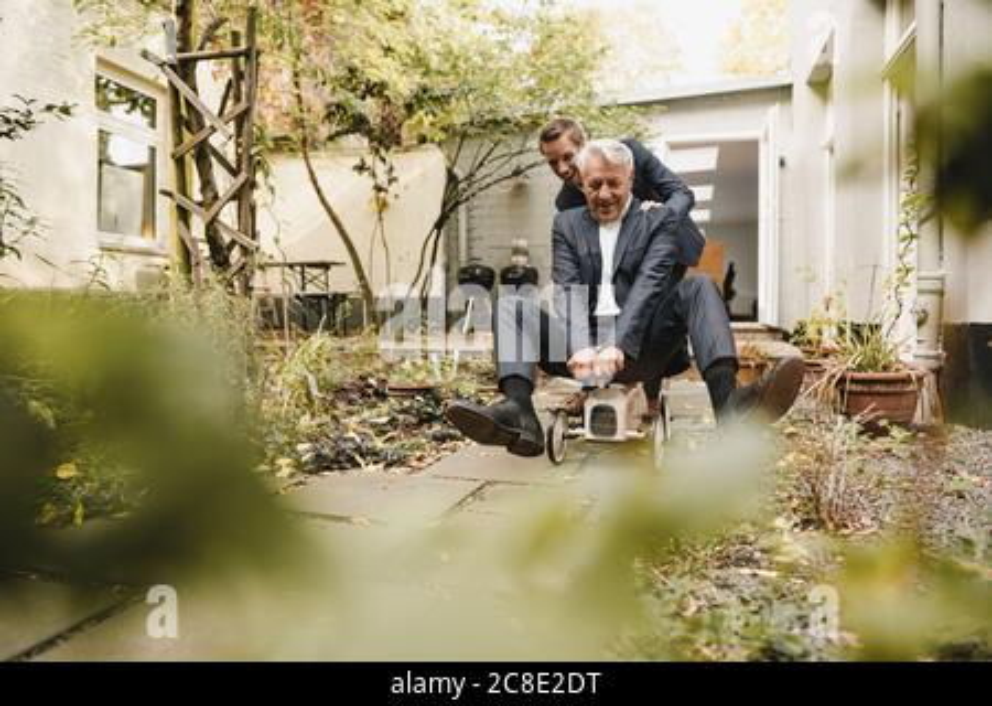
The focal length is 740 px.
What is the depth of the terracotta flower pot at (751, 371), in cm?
427.0
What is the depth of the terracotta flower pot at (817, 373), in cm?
382.2
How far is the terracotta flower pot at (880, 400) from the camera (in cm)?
299.2
